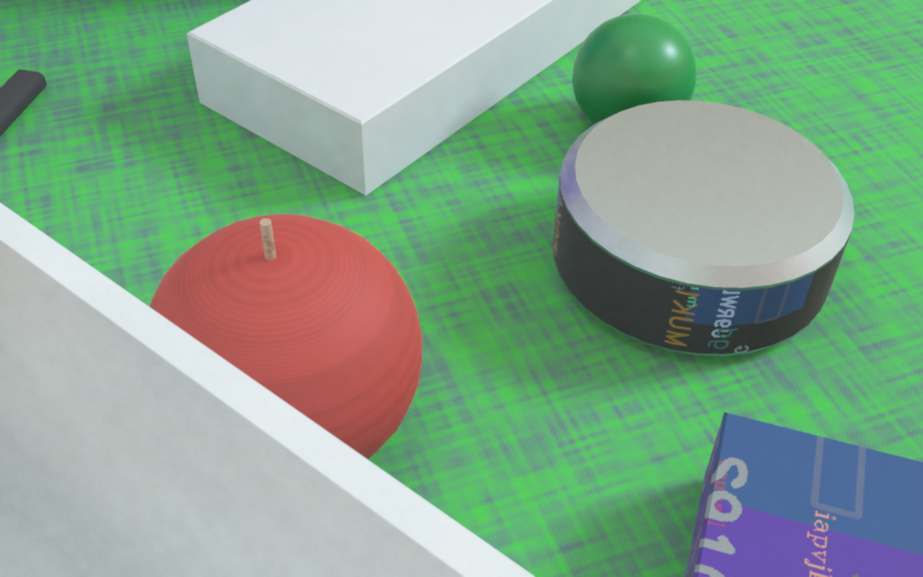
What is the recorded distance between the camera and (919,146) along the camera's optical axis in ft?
1.227

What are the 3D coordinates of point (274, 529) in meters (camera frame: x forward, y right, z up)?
(0.144, -0.026, -0.033)

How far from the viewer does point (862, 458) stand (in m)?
0.240

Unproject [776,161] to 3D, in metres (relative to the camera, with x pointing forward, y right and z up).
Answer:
(0.308, 0.093, 0.037)

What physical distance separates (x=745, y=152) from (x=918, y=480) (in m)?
0.114

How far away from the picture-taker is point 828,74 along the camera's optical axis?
16.00 inches

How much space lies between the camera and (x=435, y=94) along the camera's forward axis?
0.352 m

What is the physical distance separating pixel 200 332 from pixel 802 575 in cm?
13.8

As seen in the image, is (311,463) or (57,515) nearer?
(311,463)

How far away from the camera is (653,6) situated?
1.449ft

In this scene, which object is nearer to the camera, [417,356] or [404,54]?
[417,356]

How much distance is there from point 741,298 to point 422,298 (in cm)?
9.4

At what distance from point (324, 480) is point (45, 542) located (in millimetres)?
155

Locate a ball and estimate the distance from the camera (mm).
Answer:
[632, 65], 343 mm

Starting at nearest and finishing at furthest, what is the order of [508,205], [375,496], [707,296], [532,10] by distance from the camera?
[375,496] < [707,296] < [508,205] < [532,10]

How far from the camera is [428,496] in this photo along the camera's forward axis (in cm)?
26.3

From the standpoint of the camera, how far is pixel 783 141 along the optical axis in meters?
0.315

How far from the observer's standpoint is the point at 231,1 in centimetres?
43.9
